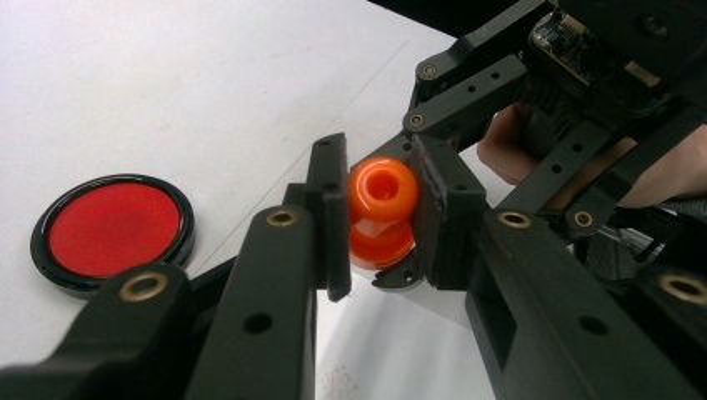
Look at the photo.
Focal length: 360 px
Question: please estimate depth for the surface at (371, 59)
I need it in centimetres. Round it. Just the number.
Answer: 36

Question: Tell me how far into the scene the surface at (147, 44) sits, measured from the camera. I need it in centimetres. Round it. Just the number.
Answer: 30

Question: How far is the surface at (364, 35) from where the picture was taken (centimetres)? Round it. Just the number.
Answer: 39

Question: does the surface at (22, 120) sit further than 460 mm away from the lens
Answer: Nope

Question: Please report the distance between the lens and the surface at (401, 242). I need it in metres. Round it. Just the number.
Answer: 0.10

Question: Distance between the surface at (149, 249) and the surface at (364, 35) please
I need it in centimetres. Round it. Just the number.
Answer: 32

